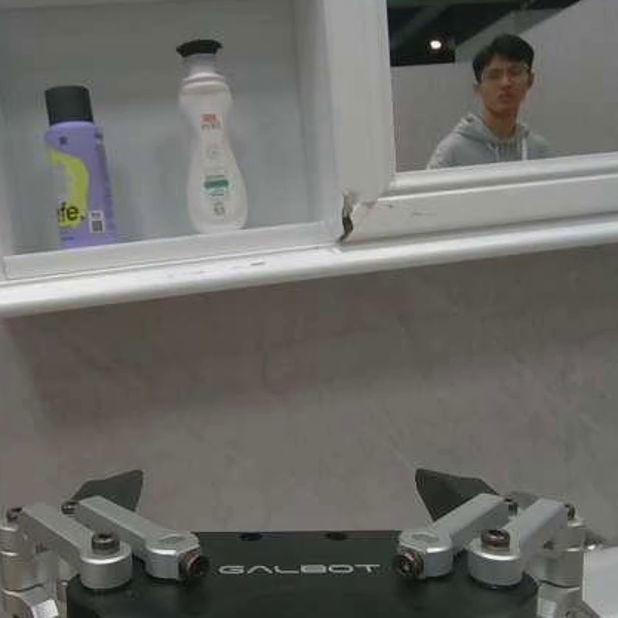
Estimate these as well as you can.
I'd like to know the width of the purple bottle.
0.037m
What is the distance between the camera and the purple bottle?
0.445m
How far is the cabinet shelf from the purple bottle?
0.099m
